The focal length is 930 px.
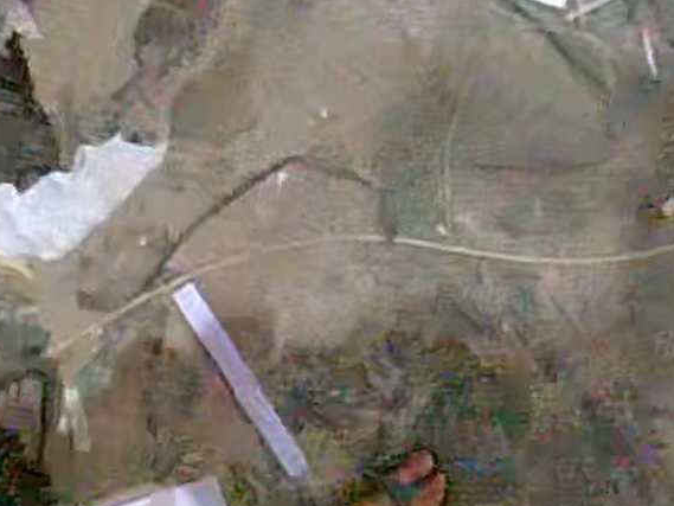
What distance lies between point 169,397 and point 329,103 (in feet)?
1.695

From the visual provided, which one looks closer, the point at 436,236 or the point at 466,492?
the point at 466,492

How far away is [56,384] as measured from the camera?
4.498ft

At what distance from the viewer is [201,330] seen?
1386 mm

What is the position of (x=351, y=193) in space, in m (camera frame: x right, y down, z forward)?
(0.021, -0.090, 1.434)

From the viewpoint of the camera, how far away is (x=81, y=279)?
4.531 ft

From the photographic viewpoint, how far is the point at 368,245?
55.95 inches

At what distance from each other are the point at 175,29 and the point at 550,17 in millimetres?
570

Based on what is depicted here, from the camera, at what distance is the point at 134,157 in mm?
1468

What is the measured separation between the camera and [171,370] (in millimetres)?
1385

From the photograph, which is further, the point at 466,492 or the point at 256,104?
the point at 256,104

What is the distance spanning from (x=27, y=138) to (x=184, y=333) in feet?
1.291

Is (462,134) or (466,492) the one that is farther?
(462,134)

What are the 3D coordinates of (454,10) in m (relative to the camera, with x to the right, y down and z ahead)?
(0.177, -0.367, 1.447)

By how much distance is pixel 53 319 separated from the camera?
1.379m

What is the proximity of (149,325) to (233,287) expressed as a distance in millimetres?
138

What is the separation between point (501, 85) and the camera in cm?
146.8

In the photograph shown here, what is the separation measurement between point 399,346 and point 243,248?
0.281 metres

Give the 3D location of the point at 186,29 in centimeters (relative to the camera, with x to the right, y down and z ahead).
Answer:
(-23.5, -34.8, 146.4)

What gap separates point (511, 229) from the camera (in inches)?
56.67

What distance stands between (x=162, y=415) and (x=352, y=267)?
1.191 ft
